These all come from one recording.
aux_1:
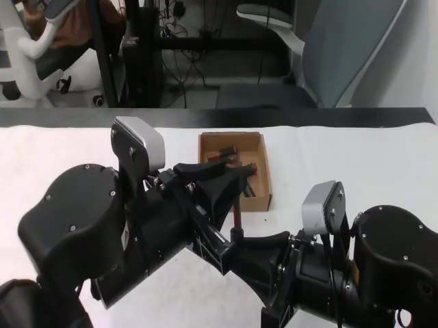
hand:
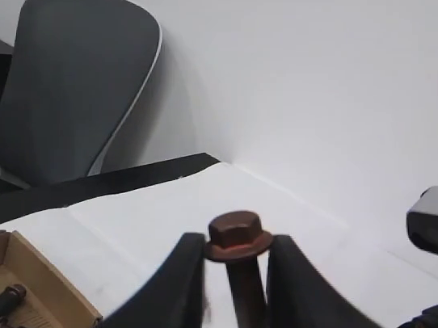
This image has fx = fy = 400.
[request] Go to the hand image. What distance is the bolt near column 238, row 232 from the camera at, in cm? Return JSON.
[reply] {"result_cm": 10.8}
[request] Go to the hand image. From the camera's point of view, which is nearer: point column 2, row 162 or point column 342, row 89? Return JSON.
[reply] {"result": "point column 342, row 89"}
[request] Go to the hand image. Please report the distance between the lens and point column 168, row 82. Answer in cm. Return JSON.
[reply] {"result_cm": 90.6}
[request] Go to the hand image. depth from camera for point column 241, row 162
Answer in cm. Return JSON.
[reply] {"result_cm": 81.5}
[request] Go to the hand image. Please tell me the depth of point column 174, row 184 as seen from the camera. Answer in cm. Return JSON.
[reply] {"result_cm": 68.7}
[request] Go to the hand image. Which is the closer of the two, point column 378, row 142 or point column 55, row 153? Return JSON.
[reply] {"result": "point column 378, row 142"}
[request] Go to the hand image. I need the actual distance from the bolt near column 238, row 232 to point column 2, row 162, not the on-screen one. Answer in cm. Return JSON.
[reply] {"result_cm": 115.6}
